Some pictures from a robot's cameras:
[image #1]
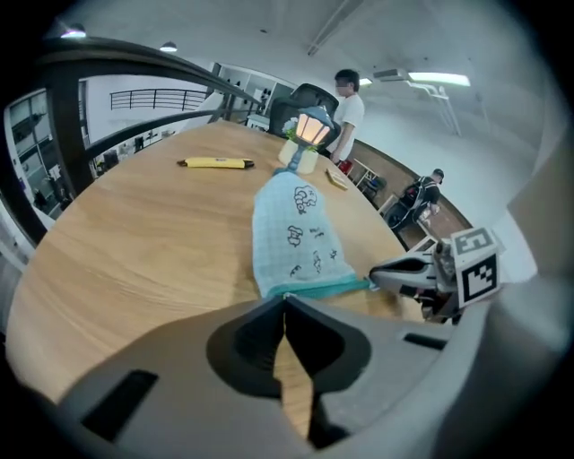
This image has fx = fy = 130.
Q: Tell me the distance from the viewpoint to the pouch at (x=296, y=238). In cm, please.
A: I'd say 15.8 centimetres.
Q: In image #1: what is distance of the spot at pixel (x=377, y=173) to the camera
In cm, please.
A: Its depth is about 346.4 centimetres.
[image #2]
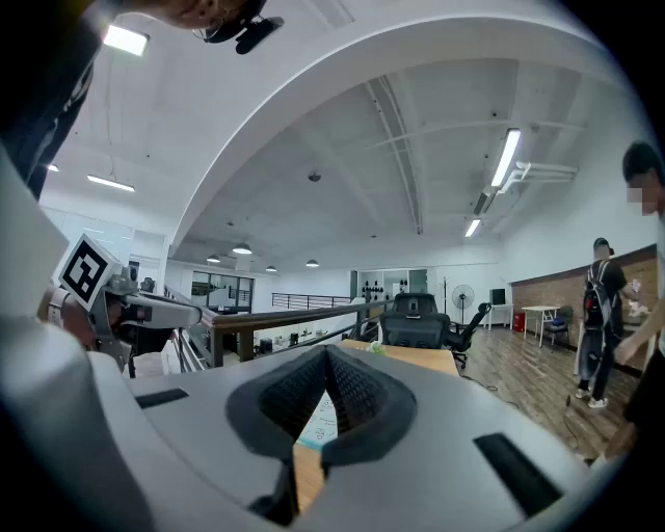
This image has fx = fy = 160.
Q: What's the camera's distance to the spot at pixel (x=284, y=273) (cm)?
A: It's roughly 662.3 centimetres from the lens.
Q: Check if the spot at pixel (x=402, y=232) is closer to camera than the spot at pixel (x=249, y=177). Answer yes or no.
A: no
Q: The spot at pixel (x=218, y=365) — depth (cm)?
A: 51.9 centimetres, roughly.
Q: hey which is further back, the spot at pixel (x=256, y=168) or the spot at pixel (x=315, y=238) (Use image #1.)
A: Probably the spot at pixel (x=256, y=168).
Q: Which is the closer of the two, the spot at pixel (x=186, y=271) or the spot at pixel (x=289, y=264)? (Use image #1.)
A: It's the spot at pixel (x=186, y=271).
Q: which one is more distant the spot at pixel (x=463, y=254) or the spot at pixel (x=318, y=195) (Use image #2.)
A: The spot at pixel (x=463, y=254), I'd say.
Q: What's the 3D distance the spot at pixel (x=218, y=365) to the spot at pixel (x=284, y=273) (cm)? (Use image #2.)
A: About 629.9 centimetres apart.
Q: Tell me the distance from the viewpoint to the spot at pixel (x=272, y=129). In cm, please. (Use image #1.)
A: I'd estimate 83.1 centimetres.
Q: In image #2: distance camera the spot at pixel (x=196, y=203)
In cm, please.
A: 143.5 centimetres, roughly.
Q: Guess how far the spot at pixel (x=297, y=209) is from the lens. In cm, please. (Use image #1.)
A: About 17.1 centimetres from the camera.
